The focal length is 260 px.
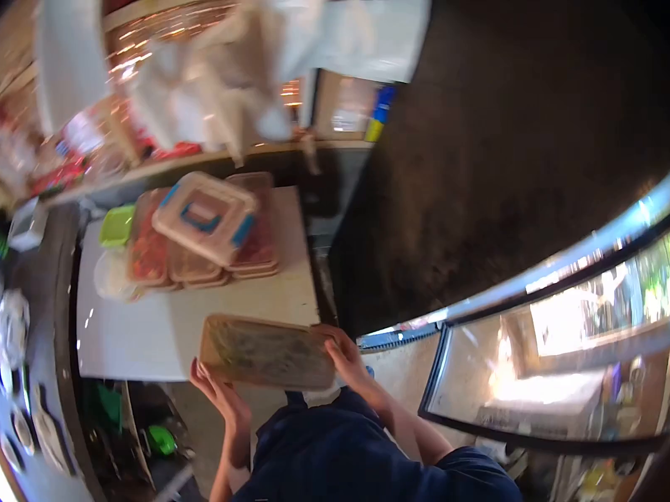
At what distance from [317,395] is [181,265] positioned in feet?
3.957

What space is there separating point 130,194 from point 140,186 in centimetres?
6.3

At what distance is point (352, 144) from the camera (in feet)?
2.498

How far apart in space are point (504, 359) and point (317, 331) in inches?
77.89

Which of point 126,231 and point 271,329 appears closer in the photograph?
point 271,329

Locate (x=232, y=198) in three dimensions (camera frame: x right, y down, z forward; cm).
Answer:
(-19.9, -10.4, 47.1)

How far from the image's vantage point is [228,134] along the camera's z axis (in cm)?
48.9

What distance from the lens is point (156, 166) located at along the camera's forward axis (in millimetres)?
610

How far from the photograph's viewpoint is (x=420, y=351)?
1.493 meters

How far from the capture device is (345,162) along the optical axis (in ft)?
2.950

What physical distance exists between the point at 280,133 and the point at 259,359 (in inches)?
19.64

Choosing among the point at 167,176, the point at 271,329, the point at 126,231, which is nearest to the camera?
the point at 271,329

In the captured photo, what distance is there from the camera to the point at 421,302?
58.2 centimetres

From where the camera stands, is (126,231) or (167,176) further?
(167,176)

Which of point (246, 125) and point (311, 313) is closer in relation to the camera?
point (246, 125)

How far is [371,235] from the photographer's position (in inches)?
34.57

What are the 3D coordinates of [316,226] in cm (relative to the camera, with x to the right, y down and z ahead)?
(-10.3, -13.5, 144.5)

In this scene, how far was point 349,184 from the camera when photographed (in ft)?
3.334

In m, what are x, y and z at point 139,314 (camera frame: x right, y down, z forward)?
(-0.496, 0.161, 0.506)

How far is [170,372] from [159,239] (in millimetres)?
362

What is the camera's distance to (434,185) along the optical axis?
0.483 meters

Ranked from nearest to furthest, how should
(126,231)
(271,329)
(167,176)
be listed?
(271,329) < (126,231) < (167,176)

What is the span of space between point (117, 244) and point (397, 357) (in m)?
1.554
